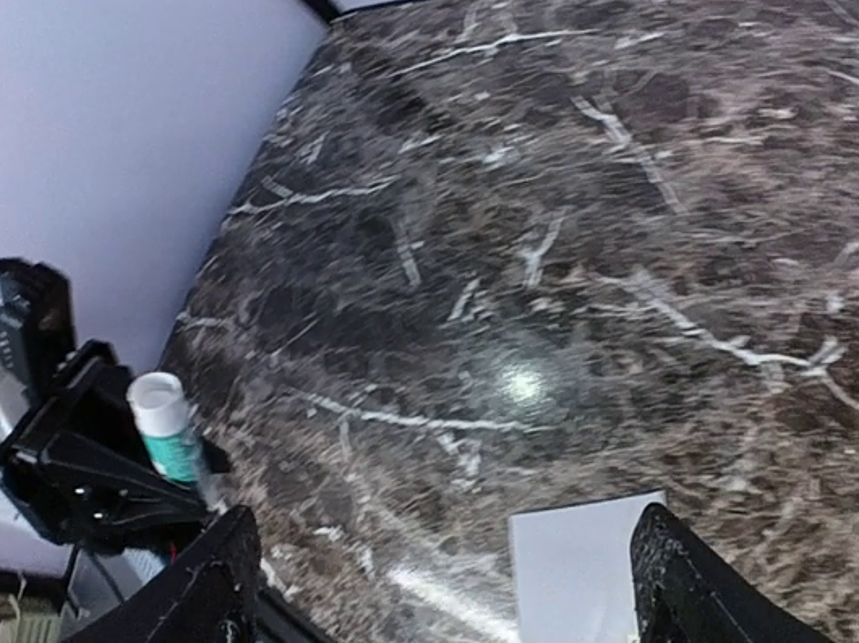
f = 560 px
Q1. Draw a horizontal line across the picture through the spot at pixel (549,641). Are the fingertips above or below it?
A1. Above

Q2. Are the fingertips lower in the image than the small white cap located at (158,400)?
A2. Yes

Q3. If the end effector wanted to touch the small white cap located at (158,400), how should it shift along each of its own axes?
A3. 11.5 centimeters to the left, 5.1 centimeters down and 9.1 centimeters forward

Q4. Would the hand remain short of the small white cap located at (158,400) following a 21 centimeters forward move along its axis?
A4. No

